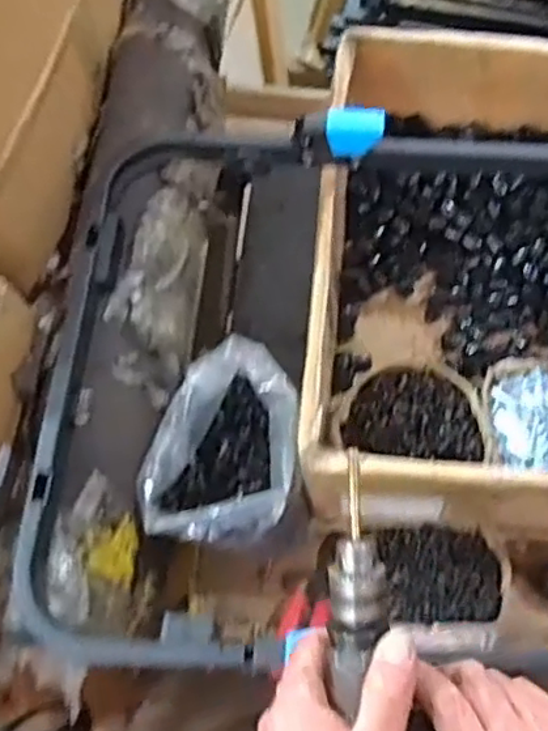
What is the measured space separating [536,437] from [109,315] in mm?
432

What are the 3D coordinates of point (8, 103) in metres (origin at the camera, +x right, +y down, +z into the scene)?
(-0.219, -0.222, 0.697)

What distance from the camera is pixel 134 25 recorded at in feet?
2.89

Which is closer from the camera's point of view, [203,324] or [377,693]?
[377,693]

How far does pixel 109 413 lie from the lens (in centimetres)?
69.7

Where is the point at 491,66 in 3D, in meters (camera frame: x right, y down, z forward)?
(0.258, -0.352, 0.865)

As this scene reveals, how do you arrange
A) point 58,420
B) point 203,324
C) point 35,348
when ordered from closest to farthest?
point 58,420
point 35,348
point 203,324

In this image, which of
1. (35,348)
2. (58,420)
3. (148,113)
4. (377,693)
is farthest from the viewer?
(148,113)

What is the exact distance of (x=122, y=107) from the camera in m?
0.82

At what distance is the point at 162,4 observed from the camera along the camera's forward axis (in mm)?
874

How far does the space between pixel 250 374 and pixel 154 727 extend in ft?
3.00

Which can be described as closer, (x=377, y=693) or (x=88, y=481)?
(x=377, y=693)

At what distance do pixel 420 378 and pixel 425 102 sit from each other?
36.6 cm

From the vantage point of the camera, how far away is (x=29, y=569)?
0.60 meters

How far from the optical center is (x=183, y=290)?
2.546 feet

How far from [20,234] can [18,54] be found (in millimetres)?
156

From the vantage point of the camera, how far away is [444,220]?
2.926 ft

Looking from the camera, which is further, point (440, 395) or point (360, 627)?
point (440, 395)

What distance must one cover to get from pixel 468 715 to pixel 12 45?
0.63 metres

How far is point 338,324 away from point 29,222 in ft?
1.10

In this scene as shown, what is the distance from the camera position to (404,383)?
77.9 cm

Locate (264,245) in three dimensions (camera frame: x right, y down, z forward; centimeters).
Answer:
(-0.6, -16.3, 104.6)

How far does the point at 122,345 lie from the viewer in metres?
0.72
